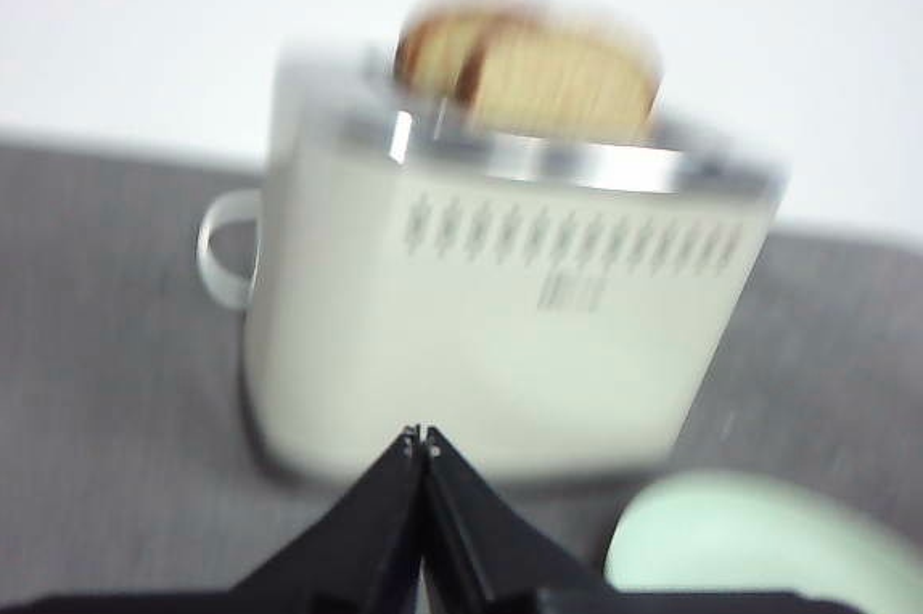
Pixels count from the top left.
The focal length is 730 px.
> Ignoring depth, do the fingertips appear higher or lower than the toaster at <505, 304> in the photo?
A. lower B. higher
A
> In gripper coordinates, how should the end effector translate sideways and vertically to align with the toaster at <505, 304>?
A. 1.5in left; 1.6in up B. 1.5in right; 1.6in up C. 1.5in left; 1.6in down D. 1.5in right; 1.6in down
D
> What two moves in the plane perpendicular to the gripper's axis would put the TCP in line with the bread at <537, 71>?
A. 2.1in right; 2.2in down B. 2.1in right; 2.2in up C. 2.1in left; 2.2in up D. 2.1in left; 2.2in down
B
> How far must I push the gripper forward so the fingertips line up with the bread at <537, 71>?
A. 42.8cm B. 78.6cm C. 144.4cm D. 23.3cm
D
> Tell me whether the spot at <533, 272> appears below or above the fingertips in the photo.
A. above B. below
A
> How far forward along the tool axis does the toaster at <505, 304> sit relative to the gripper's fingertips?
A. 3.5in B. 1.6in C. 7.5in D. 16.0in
C
